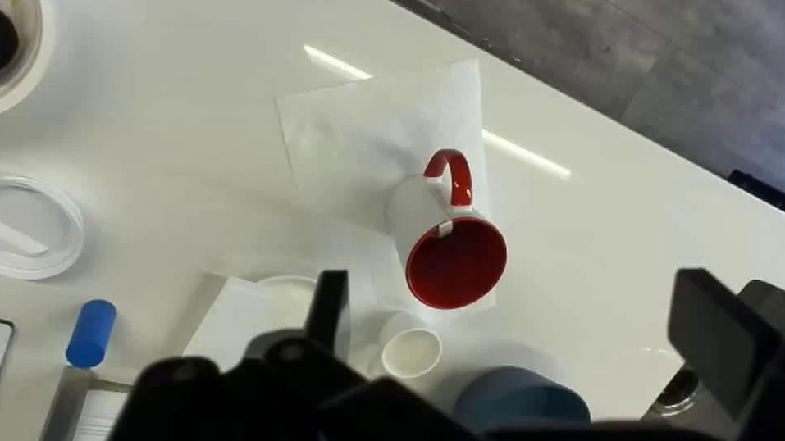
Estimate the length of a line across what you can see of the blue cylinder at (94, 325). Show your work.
Actual size ≈ 6.2 cm
Edge pixels: (80, 367), (103, 300)
Size in pixels = sqrt((103 - 80)^2 + (367 - 300)^2) = 71 px
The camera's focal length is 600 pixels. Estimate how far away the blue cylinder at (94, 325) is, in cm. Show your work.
Depth = focal length * actual size / size in pixels = 600 * 6.2 / 71 = 52.4 cm
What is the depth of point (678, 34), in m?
1.46
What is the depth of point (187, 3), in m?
0.45
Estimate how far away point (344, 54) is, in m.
0.50
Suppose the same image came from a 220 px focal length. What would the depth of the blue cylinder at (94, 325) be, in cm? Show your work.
Depth = focal length * actual size / size in pixels = 220 * 6.2 / 71 = 19.2 cm
